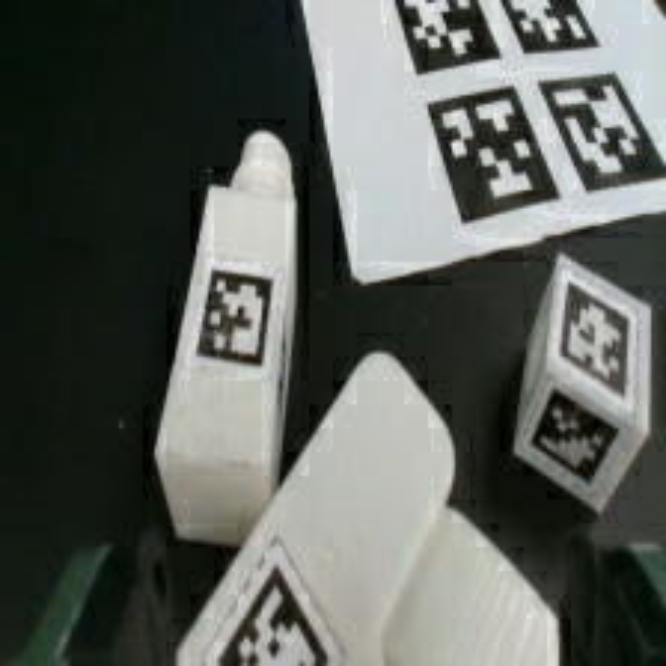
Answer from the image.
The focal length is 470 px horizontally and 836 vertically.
[INFO] camera-to-point at (x=471, y=530) distance: 130 mm.
[INFO] depth offset the point at (x=364, y=46) relative to the point at (x=408, y=524): 120 mm.
[INFO] closer: the point at (x=43, y=569) or the point at (x=102, y=123): The point at (x=43, y=569).
